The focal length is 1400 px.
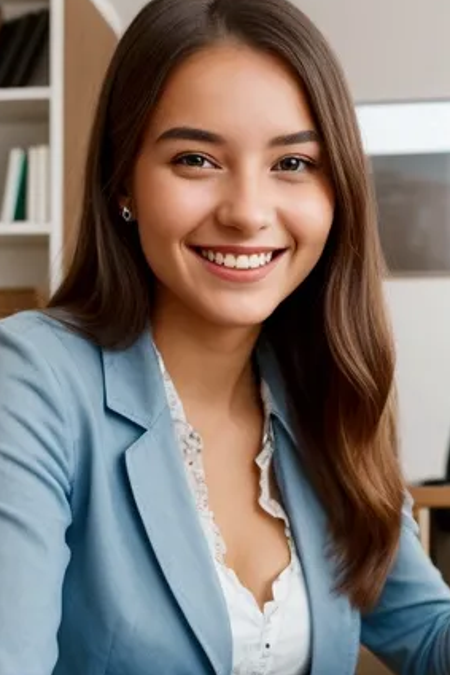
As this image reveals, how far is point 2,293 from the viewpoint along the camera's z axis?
382 centimetres

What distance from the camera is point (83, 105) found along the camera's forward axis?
12.4 ft

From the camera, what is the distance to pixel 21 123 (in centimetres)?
394

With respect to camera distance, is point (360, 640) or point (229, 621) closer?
point (229, 621)

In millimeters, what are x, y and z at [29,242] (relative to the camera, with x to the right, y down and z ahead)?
(-545, -264, 3888)

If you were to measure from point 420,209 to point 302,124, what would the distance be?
8.22 feet

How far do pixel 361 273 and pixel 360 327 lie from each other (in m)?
0.06

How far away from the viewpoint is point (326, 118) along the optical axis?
1293 millimetres

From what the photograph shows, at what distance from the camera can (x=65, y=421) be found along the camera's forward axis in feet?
3.96

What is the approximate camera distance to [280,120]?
1276 mm

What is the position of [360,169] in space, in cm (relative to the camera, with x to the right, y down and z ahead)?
(13, -16, 133)

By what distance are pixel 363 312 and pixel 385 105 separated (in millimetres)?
2480

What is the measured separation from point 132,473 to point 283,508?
228 mm

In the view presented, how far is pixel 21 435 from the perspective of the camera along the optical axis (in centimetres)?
116

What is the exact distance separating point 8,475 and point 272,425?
413 millimetres

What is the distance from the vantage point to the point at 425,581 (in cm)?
149

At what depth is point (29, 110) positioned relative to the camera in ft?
12.4

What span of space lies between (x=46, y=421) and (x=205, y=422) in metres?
0.29

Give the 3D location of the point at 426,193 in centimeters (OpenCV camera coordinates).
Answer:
(54, -38, 376)
